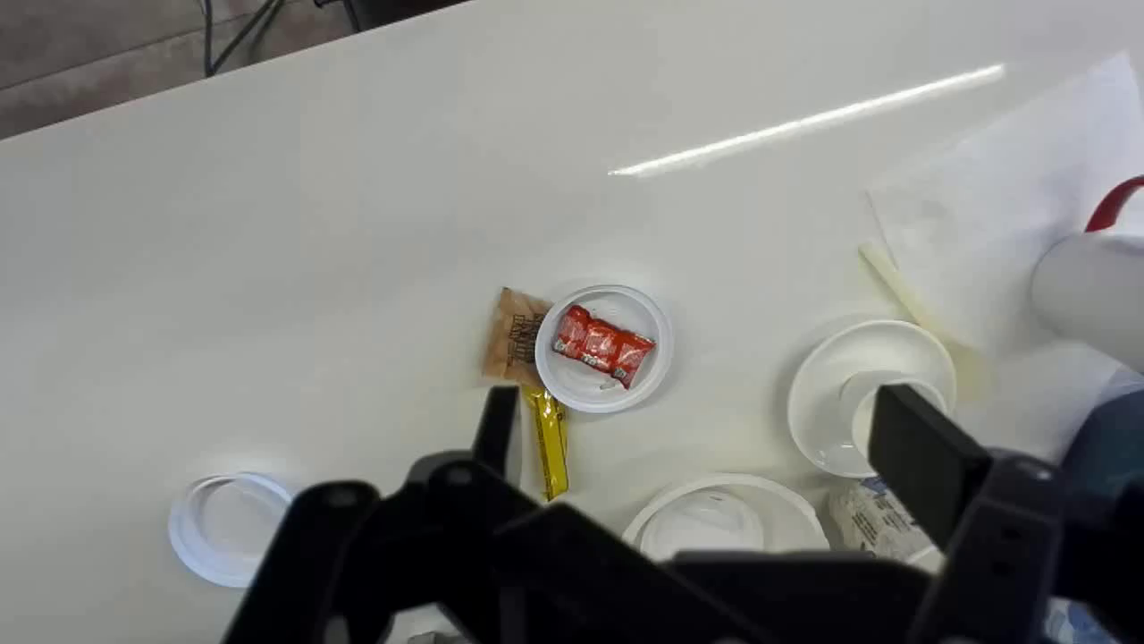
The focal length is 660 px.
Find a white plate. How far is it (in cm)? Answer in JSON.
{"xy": [582, 387], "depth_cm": 45.2}
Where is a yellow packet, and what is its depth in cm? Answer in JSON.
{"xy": [546, 408], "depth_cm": 45.1}
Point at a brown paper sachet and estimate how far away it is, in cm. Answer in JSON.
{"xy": [510, 354], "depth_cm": 44.1}
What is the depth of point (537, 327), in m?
0.439
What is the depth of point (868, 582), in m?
0.091
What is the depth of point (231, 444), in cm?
46.7
